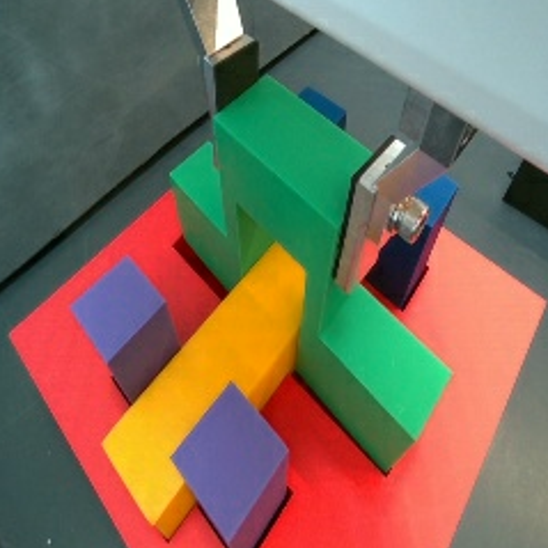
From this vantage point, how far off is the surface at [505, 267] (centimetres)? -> 29.9 centimetres
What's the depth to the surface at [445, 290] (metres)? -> 0.223 metres
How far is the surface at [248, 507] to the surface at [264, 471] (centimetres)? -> 1.0 centimetres
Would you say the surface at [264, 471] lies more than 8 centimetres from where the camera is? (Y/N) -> Y
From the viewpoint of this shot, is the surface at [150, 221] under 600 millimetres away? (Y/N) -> Y
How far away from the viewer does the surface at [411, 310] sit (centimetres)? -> 21.7 centimetres
